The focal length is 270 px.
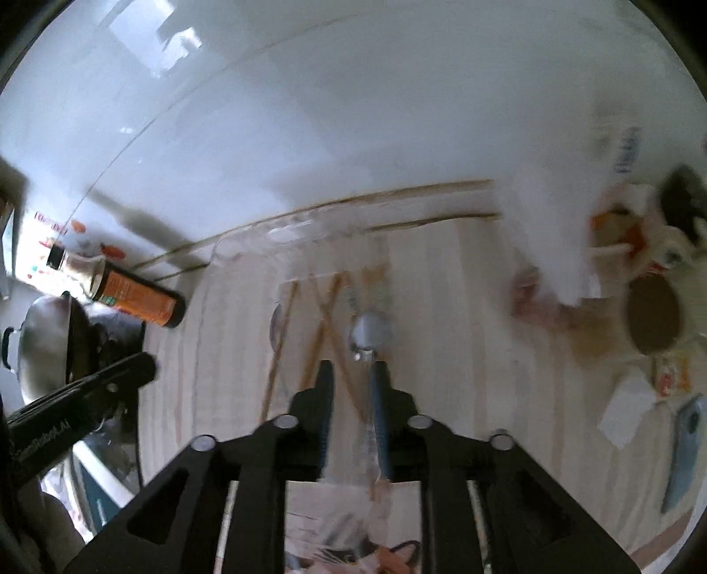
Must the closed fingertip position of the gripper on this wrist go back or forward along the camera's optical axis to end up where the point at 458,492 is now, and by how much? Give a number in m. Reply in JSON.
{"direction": "back", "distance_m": 0.080}

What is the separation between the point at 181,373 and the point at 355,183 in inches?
13.43

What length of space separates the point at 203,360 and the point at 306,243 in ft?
0.680

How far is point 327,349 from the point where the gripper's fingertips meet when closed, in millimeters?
147

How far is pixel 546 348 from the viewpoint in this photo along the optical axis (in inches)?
8.17

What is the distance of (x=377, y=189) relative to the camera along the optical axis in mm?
256

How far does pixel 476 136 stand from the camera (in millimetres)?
184

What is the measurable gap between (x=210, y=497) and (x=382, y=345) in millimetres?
215

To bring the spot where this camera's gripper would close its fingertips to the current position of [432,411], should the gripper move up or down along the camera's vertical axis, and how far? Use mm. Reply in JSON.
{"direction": "down", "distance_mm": 64}

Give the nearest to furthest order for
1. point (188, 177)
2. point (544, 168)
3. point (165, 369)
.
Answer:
point (544, 168), point (188, 177), point (165, 369)

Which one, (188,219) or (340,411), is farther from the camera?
(188,219)

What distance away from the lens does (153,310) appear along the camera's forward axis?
306mm

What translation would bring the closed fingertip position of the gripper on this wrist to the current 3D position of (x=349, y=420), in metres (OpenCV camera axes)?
(-0.007, 0.078, 0.112)

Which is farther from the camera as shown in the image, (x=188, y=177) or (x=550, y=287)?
(x=188, y=177)

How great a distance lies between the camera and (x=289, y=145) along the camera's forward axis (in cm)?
20.2

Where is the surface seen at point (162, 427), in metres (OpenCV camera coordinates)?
(-0.294, 0.193, 0.302)

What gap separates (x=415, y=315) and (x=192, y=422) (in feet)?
1.037

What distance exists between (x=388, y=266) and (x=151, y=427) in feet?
1.421

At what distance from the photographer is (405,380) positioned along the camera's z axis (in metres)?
0.240

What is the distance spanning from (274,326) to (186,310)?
0.579 ft

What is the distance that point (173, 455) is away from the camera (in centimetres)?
28.1

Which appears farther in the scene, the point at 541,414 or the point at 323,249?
the point at 323,249

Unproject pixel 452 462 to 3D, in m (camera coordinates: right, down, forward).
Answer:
(0.026, 0.043, 0.060)

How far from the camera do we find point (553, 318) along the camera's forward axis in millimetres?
204

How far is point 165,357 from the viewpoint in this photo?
13.48 inches

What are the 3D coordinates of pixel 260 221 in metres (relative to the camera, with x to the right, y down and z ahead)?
(-0.114, -0.094, 0.303)

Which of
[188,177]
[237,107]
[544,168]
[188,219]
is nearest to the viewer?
[544,168]
